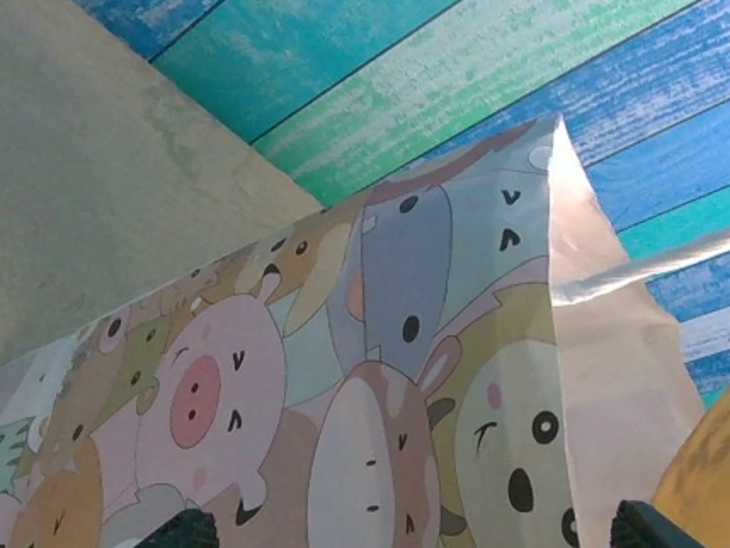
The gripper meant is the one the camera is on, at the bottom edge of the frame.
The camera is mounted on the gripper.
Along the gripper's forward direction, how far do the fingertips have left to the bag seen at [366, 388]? Around 0.055 m forward.
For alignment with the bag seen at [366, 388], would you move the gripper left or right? Left, no doubt.
